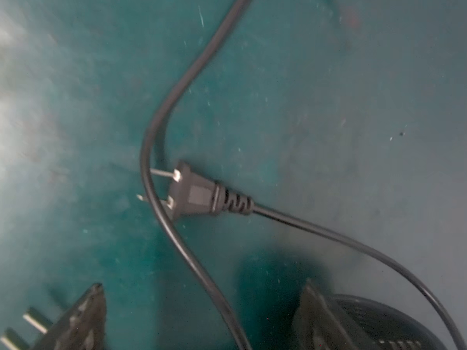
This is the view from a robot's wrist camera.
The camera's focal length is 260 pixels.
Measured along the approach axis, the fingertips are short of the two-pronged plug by 51mm.
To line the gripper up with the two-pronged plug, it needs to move 2mm to the left.
